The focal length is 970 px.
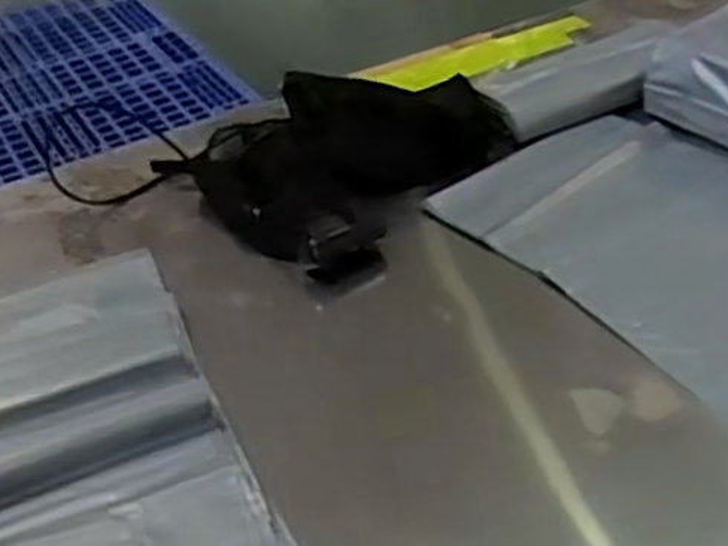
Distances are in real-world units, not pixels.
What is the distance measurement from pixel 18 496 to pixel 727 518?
641mm

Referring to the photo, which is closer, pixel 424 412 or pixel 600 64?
pixel 424 412

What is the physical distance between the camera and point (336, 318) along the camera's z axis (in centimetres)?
111.2

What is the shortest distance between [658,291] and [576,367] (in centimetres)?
17.3

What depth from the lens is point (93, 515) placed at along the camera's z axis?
832mm

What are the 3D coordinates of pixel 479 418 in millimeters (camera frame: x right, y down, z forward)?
(117, 147, 990)

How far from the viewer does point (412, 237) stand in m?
1.174

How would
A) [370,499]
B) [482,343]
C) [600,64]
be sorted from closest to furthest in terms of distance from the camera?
1. [370,499]
2. [482,343]
3. [600,64]

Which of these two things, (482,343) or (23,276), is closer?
(482,343)

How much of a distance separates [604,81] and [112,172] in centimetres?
66.8

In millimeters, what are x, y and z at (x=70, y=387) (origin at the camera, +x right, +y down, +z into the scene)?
(-297, 116, 976)

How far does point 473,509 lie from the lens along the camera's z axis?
3.049ft

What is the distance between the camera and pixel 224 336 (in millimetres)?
1077

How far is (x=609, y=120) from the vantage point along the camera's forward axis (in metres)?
1.323

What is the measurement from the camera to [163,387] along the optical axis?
963 mm

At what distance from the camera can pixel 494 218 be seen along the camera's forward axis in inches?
45.49

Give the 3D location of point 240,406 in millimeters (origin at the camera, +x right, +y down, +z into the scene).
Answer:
(-128, 138, 1005)

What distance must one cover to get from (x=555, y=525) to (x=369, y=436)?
0.670 ft

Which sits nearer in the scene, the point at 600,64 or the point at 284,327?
the point at 284,327

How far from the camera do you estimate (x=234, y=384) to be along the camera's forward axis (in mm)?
1031

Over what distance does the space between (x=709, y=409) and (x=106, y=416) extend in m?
0.577

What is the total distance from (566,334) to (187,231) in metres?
0.487

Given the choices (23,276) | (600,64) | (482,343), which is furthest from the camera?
(600,64)
